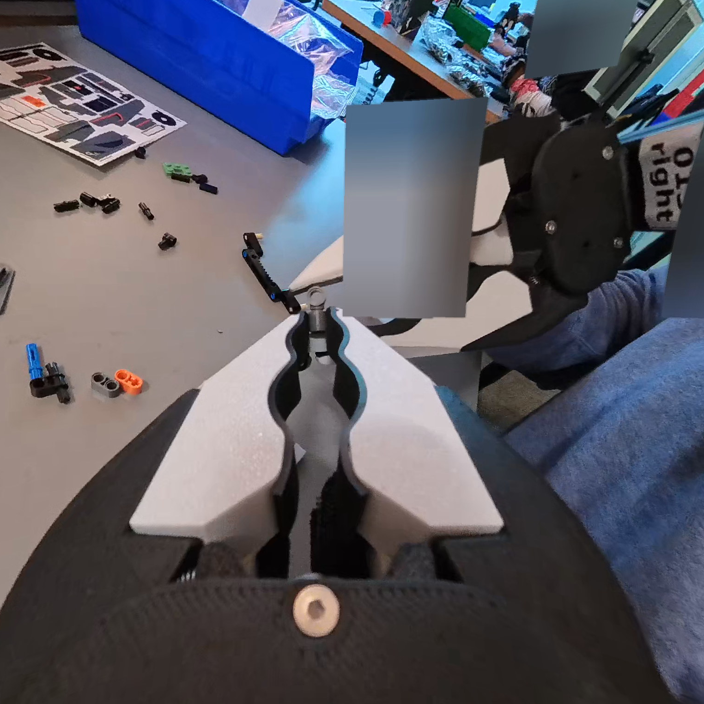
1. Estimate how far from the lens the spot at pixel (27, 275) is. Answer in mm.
approx. 209mm
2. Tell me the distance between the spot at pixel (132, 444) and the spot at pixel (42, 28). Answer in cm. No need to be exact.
approx. 55cm
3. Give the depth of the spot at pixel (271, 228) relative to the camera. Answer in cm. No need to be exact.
approx. 35cm
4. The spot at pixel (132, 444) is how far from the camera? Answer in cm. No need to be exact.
approx. 7cm
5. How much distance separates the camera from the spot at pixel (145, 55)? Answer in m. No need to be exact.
approx. 0.40m
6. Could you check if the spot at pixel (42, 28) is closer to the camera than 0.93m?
yep
